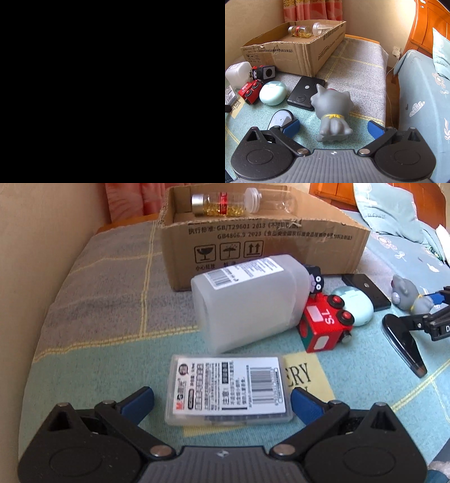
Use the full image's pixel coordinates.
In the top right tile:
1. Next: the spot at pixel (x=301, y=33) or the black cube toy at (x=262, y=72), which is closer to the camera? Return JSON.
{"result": "black cube toy at (x=262, y=72)"}
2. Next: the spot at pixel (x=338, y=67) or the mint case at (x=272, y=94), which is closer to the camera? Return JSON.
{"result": "mint case at (x=272, y=94)"}
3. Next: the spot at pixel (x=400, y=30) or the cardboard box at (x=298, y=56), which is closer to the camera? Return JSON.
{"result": "cardboard box at (x=298, y=56)"}
